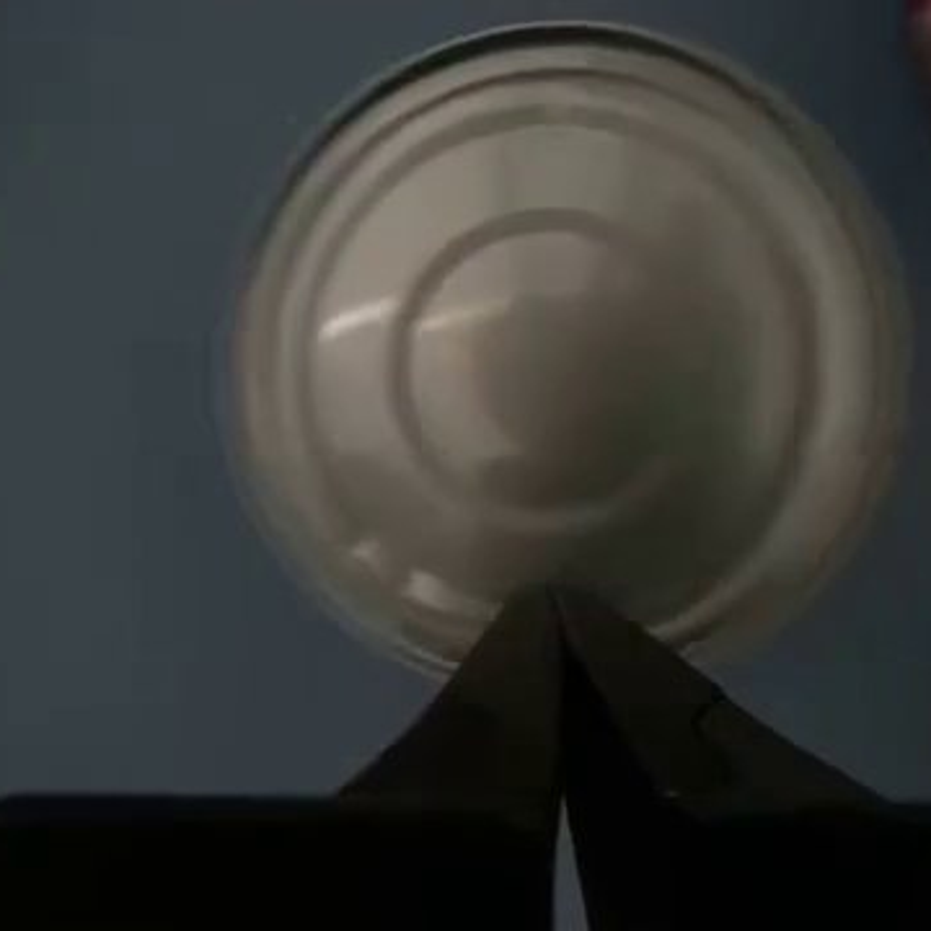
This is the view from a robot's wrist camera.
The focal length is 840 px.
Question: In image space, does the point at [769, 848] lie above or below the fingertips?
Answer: Below.

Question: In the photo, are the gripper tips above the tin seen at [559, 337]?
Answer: No.

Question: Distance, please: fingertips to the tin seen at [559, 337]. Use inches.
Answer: About 1.5 inches.

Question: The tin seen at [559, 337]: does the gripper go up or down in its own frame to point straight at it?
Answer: Up.

